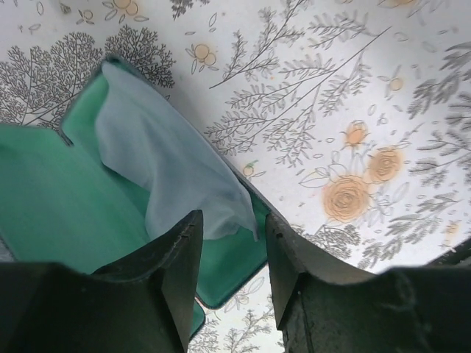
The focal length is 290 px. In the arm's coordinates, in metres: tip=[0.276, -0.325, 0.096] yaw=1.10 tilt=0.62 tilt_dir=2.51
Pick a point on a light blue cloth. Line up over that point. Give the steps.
Light blue cloth: at (151, 146)
Going straight down, the gripper lands at: (229, 202)
Gap right in the picture ~ -0.048 m
Gap up in the picture ~ 0.030 m
Picture right, in the arm's axes = (cos(yaw), sin(yaw)) = (cos(1.10), sin(1.10)) = (0.454, 0.891)
Picture up, in the arm's axes = (-sin(yaw), cos(yaw)) = (-0.891, 0.454)
Move = gap right * picture right + gap up * picture up = -0.048 * (0.454, 0.891) + 0.030 * (-0.891, 0.454) = (-0.049, -0.029) m
Target = tip + move = (0.276, -0.325) + (-0.049, -0.029) = (0.227, -0.354) m
Distance to move = sqrt((-0.049)**2 + (-0.029)**2) = 0.057 m
Lined up to begin with (within 0.02 m)? 0.057 >= 0.02, so no
